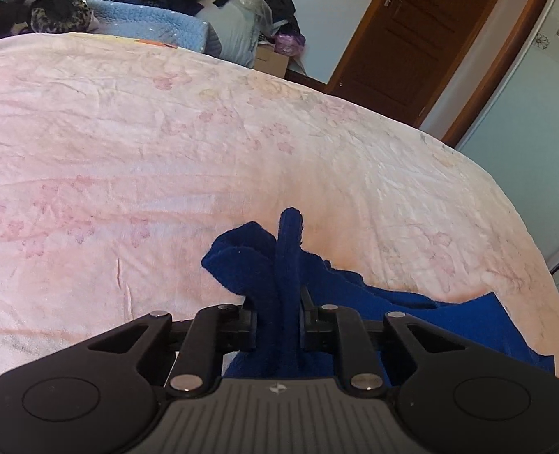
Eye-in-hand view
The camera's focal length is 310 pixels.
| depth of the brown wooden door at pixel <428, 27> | 1745mm |
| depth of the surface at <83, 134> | 246mm |
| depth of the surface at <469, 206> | 482mm |
